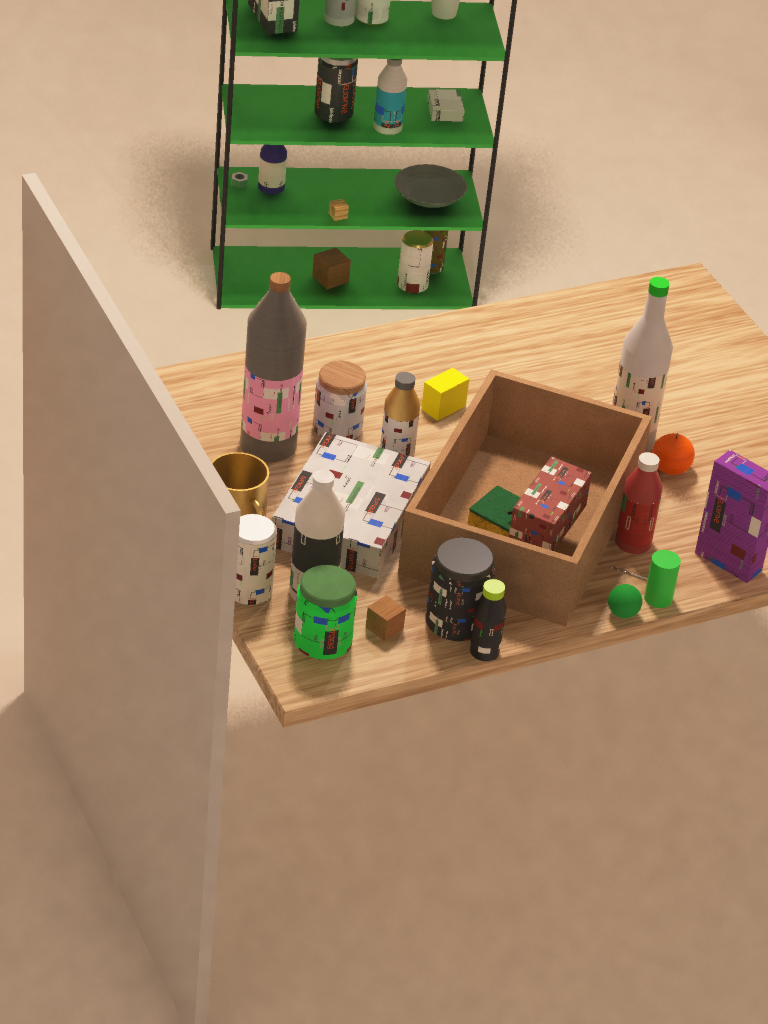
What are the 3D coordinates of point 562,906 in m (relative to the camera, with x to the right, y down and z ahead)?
(0.289, 0.638, 4.201)

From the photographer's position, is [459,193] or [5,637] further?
[459,193]

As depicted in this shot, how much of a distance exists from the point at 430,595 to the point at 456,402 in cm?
51.5

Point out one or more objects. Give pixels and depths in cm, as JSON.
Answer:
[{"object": "bottle", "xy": [489, 622], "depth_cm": 362.0}, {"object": "cylinder", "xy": [662, 578], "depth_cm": 375.1}]

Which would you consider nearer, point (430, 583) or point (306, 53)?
point (430, 583)

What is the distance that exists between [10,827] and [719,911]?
1.161 m

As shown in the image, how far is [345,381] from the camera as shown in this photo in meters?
3.964

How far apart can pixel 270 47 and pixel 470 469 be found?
1.381 meters

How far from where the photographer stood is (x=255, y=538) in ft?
11.947

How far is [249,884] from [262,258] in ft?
5.806

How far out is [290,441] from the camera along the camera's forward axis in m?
3.964

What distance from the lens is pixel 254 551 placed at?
3645 millimetres

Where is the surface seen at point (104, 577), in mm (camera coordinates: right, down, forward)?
(-414, 97, 3844)

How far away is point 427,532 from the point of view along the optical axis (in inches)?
146.79

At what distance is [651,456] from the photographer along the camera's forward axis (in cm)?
380.0

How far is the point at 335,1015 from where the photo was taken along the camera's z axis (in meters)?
3.989

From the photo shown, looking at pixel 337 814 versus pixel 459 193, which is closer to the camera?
pixel 337 814

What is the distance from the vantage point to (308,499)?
3631mm
